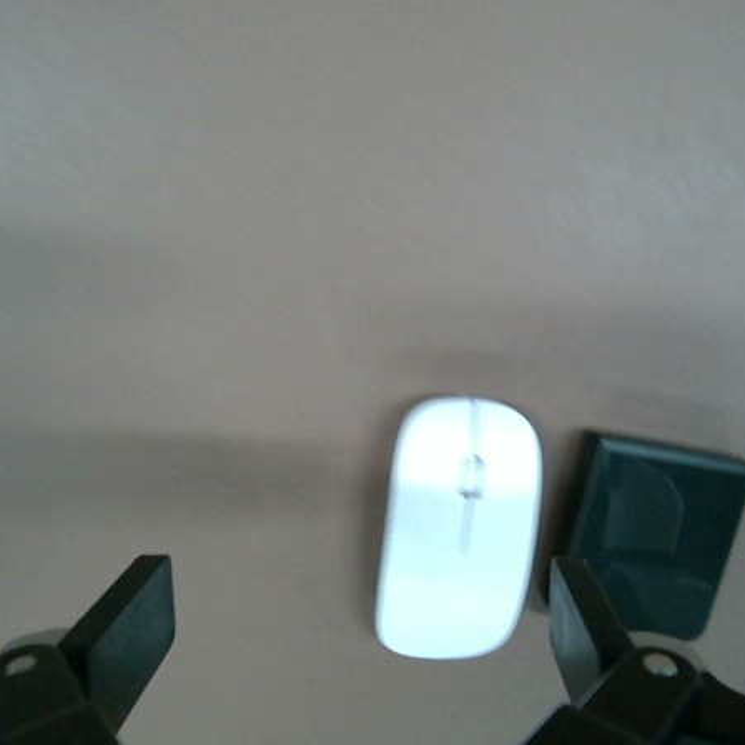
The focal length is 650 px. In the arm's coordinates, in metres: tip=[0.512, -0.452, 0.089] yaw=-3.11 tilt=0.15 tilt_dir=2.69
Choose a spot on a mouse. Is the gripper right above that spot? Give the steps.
Mouse: at (466, 471)
Where the gripper would land: (345, 474)
Offset right in the image ≈ 0.042 m
Offset up in the image ≈ 0.008 m
Image right, in the arm's axes = (cos(yaw), sin(yaw)) = (cos(-3.11), sin(-3.11)) = (-1.000, -0.032)
Image up, in the arm's axes = (-sin(yaw), cos(yaw)) = (0.032, -1.000)
Move = offset right × image right + offset up × image up = 0.042 × (-1.000, -0.032) + 0.008 × (0.032, -1.000) = (-0.042, -0.009) m
Target = tip + move = (0.512, -0.452) + (-0.042, -0.009) = (0.470, -0.461) m
Distance to move = √((-0.042)² + (-0.009)²) = 0.043 m
Lined up (within 0.02 m)? 0.043 ≥ 0.02, so no
